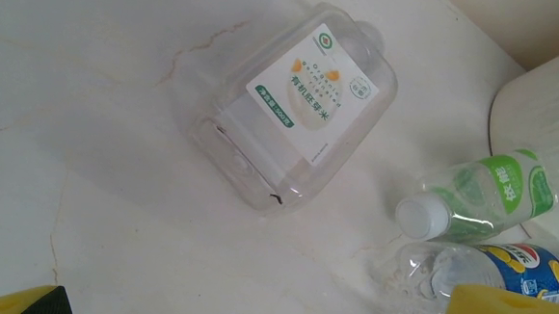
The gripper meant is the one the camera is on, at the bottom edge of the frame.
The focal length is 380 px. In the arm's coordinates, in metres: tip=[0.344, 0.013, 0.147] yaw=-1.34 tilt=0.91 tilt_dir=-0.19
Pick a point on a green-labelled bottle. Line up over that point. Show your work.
Green-labelled bottle: pixel (482, 197)
Spot straight below the gripper: (146, 304)
Gap right in the picture: about 0.218 m
Gap up in the picture: about 0.069 m
Picture right, in the arm's axes = (cos(yaw), sin(yaw)) = (cos(-1.34), sin(-1.34)) = (0.229, -0.973)
Picture up, in the arm's axes = (-sin(yaw), cos(yaw)) = (0.973, 0.229)
Move = gap right * picture right + gap up * picture up = 0.218 * (0.229, -0.973) + 0.069 * (0.973, 0.229) = (0.117, -0.196) m
Goal = tip + move = (0.344, 0.013) + (0.117, -0.196) = (0.461, -0.183) m
Distance to move = sqrt(0.117^2 + (-0.196)^2) = 0.228 m
Lined up before moving (within 0.02 m)? 0.228 >= 0.02, so no
